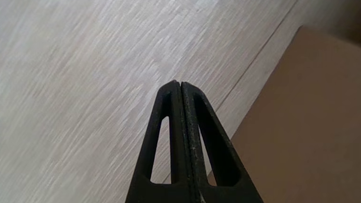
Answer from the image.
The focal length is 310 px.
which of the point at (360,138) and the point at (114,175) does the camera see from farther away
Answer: The point at (114,175) sits farther back.
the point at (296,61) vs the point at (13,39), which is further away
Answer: The point at (296,61) is farther.
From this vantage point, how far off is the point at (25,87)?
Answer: Estimated at 0.209 meters.
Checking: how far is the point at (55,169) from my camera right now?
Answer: The camera is 0.239 meters from the point at (55,169).
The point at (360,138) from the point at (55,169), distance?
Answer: It's about 0.214 meters.
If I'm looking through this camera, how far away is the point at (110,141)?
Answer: Estimated at 0.240 meters.
